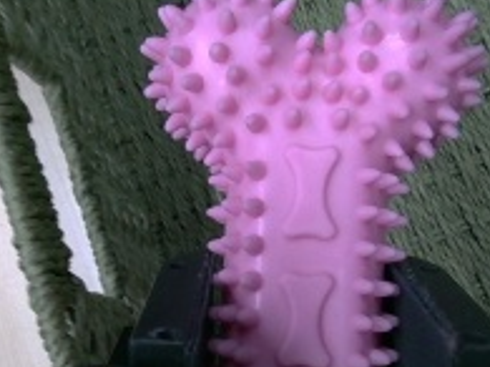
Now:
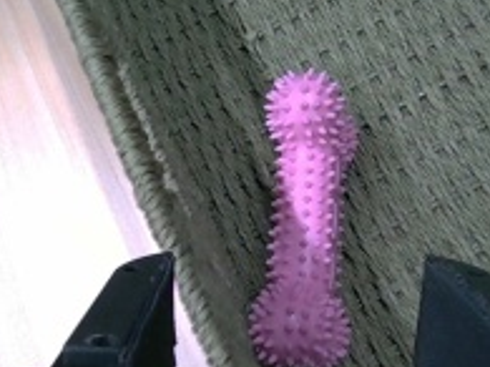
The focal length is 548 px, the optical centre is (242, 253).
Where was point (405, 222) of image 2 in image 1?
hidden
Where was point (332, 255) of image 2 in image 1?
moved
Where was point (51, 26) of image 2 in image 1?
out of view
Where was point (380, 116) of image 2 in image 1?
hidden
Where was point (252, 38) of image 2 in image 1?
hidden
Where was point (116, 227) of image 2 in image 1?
hidden
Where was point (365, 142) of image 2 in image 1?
hidden
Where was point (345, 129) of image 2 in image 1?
moved
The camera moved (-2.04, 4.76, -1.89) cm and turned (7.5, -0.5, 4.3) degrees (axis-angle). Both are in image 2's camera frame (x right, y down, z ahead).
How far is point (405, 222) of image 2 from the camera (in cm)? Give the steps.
Match in image 1: hidden, so can't triangulate
Depth by eye: about 24.8 cm
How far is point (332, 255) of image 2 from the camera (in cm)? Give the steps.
Match in image 1: it moved, so can't triangulate
Depth by eye: about 21.6 cm
